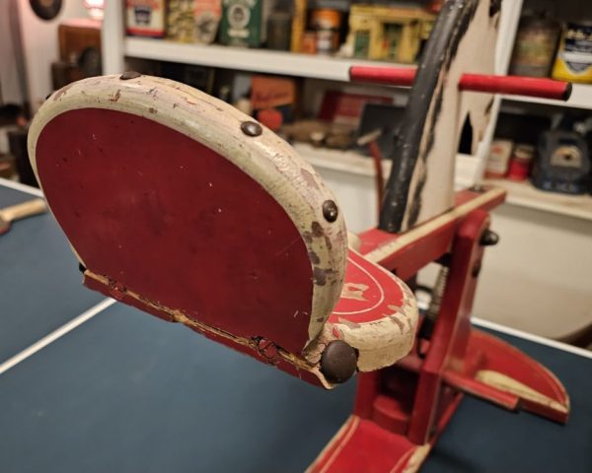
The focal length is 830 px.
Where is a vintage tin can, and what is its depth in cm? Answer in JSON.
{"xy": [535, 46], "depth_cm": 202.2}
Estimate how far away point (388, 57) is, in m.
2.210
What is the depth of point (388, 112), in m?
2.434
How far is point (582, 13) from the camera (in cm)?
217.6
